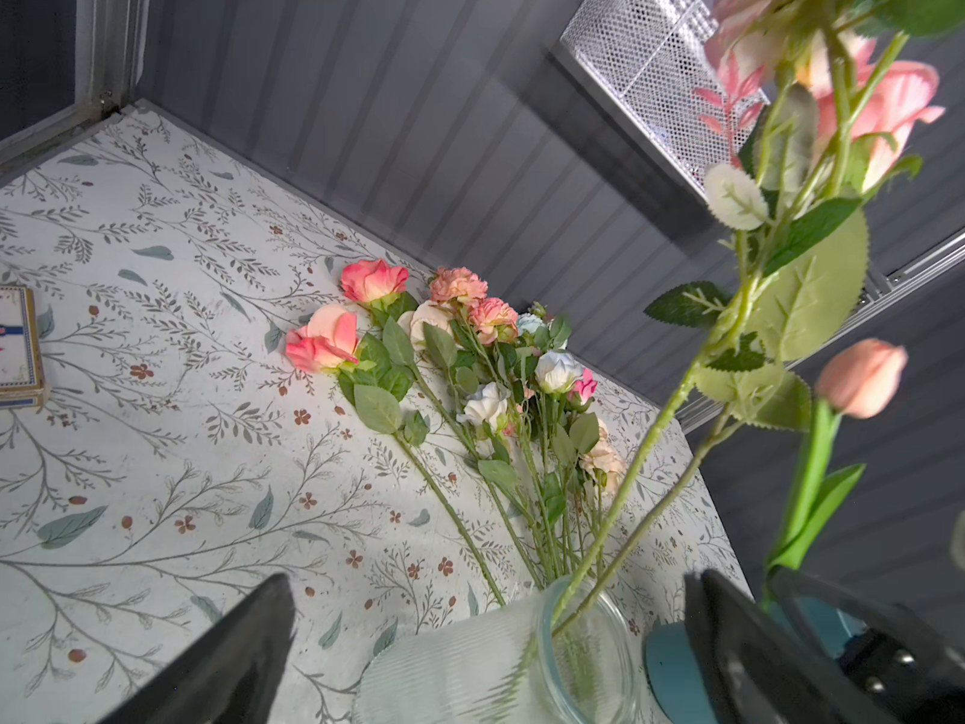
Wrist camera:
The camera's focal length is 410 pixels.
1. From the gripper's fingertips, is the vase seen at <489, 667> at most 7.7 cm away in a straight line?
No
2. After the gripper moves 18 cm in its pointing direction, are the fingertips short of the point level with the stem seen at <404, 446>?
Yes
3. Answer down or up: on screen, which way is the vase seen at <489, 667> from the stem seen at <404, 446>?
Down
